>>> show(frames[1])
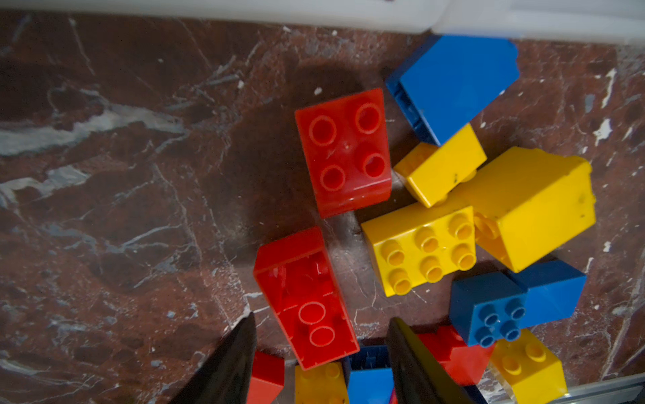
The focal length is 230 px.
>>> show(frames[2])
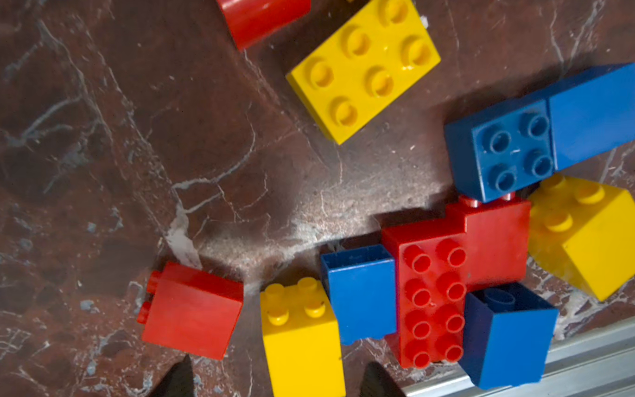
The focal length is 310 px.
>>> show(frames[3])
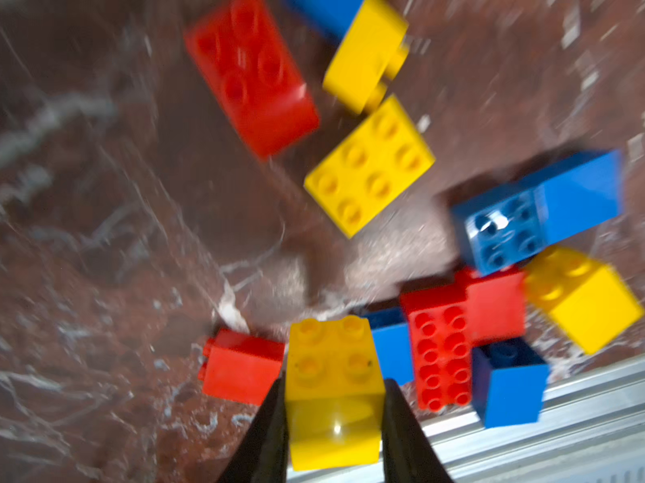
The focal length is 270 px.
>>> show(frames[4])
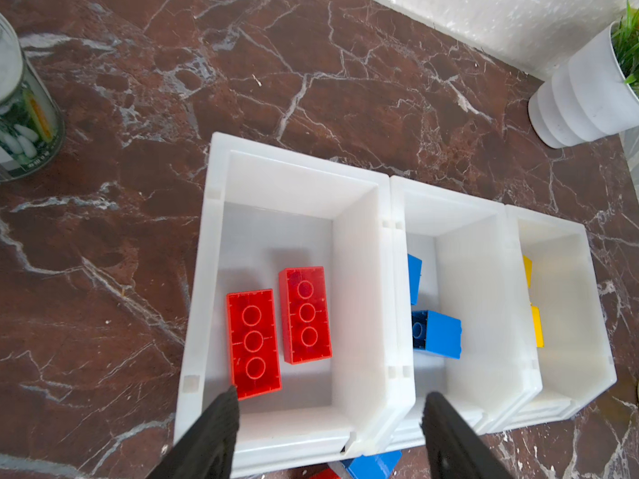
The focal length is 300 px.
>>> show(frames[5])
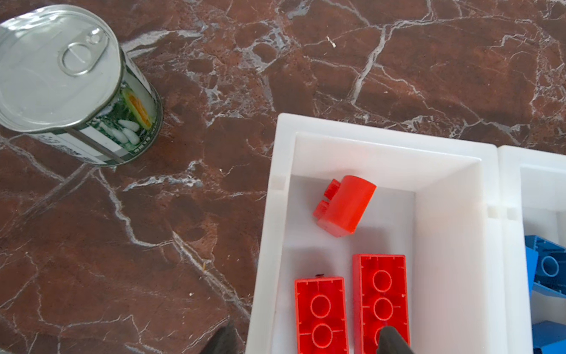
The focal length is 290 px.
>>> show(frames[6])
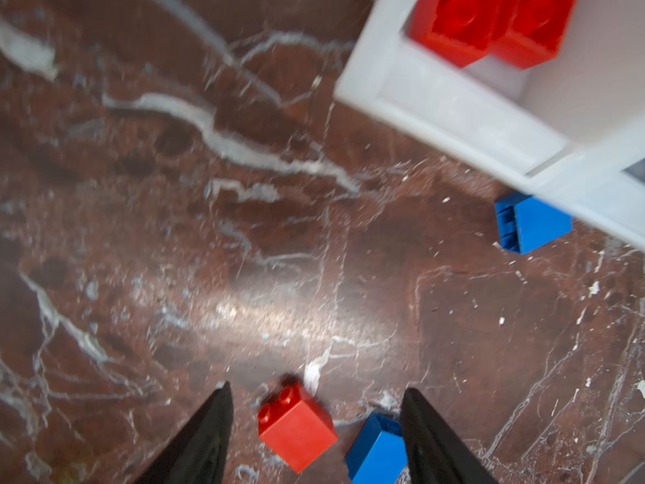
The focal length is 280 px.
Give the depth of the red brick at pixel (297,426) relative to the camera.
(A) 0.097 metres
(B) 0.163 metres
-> B
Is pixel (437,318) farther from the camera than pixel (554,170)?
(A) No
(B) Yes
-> B
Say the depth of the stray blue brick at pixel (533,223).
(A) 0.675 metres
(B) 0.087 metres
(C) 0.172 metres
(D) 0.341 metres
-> C
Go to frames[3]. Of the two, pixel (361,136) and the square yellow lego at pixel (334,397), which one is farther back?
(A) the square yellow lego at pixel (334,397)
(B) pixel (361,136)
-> B
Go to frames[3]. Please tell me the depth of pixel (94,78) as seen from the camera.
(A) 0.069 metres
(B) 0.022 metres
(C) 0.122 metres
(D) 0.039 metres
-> C
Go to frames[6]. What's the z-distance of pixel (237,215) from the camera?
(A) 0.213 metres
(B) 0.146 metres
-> B
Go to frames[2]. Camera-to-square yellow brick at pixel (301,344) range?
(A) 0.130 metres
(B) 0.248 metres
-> A
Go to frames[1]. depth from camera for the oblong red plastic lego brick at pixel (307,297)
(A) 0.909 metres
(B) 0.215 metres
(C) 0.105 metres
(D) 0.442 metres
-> C
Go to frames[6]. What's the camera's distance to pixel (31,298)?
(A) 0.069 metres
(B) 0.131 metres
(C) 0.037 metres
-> B
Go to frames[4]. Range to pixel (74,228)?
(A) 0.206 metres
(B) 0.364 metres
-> A
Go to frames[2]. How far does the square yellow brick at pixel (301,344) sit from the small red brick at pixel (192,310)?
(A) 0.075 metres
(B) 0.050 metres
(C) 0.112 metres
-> B
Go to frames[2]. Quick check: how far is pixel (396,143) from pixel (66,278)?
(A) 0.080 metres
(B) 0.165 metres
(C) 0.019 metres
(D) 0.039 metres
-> B
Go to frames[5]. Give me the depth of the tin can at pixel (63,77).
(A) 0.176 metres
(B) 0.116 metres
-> A
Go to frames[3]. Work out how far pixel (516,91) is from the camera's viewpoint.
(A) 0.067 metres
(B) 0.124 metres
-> B
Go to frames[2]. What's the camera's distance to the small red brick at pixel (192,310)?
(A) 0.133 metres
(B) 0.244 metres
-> A
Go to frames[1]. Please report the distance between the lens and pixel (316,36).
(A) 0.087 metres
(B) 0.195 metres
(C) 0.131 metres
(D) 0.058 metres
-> A
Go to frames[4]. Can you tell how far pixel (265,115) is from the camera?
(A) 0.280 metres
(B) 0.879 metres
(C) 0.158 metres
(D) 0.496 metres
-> A
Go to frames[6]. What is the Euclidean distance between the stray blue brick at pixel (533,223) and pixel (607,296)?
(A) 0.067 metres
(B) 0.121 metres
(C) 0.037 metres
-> B
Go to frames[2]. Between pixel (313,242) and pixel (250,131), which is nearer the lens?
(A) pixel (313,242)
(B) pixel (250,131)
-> B
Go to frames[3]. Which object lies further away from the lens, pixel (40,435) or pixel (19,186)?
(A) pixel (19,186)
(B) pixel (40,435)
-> B
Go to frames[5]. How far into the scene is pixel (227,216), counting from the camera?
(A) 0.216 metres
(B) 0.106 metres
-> A
